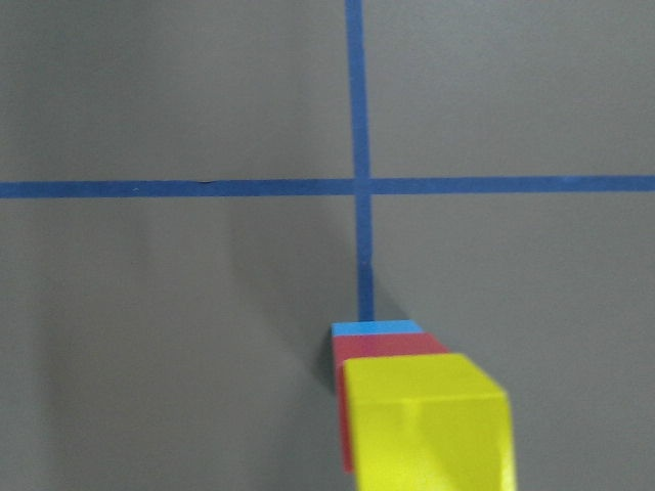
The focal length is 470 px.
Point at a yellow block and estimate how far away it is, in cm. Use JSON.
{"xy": [431, 419], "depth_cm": 14.8}
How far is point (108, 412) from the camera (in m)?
0.30
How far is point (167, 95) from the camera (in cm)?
28.5
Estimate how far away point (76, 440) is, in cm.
29.7
